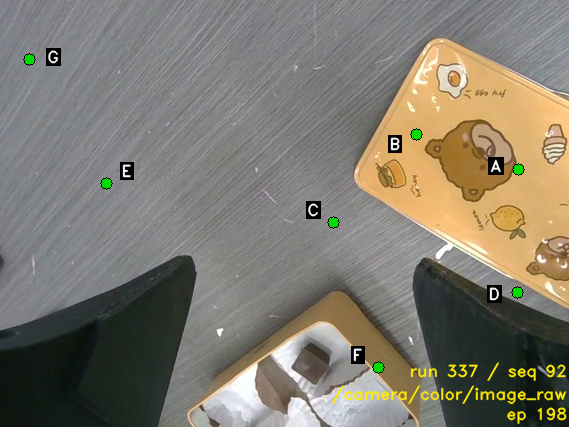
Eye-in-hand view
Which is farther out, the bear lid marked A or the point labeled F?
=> the point labeled F
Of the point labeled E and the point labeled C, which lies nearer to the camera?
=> It looks like the point labeled C is nearer.
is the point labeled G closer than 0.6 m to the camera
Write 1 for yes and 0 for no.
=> 1
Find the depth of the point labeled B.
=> It's roughly 0.263 m from the lens.
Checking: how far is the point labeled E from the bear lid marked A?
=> It comes to 0.359 m.
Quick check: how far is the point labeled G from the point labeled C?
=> Roughly 0.328 m.
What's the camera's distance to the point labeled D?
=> 0.279 m, roughly.
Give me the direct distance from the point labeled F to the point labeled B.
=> The distance is about 0.175 m.
